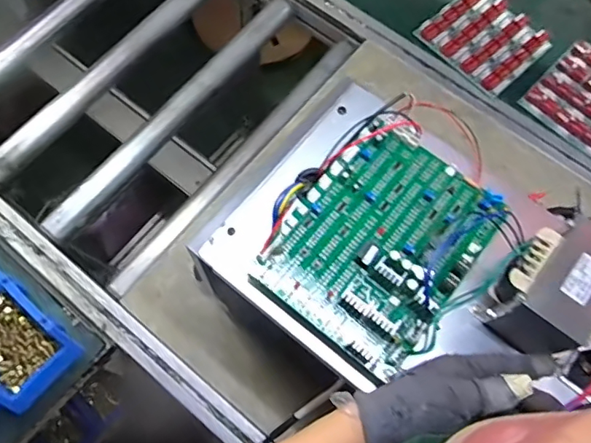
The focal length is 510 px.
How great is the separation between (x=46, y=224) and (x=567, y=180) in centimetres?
81.1

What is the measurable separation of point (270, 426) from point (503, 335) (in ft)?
1.107

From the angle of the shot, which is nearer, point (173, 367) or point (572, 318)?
point (572, 318)

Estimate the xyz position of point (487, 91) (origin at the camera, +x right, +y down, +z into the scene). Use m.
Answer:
(0.317, -0.216, 0.863)

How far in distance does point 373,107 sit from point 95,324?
47.2 cm

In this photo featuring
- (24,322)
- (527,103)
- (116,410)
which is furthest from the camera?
(116,410)

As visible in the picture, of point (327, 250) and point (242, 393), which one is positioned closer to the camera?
point (327, 250)

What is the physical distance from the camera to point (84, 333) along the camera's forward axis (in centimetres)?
66.8

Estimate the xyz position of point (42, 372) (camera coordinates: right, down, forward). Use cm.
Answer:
(-31.4, 18.8, 62.3)

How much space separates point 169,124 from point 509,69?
578 mm

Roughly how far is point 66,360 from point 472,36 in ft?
2.670

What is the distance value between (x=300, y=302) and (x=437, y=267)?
0.424ft

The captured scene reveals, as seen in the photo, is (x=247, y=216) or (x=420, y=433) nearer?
(x=420, y=433)

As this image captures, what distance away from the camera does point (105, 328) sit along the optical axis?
27.65 inches

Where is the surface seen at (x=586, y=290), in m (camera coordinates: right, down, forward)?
(0.229, 0.054, 0.414)

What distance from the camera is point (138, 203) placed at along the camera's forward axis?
4.161 feet

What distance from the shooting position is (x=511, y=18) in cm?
90.7

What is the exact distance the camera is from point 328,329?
0.463m

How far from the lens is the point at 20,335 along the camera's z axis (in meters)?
0.649

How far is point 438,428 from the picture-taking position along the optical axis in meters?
0.387

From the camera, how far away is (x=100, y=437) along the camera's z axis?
991 mm

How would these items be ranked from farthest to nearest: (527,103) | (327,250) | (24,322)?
(527,103)
(24,322)
(327,250)

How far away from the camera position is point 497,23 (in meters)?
0.905
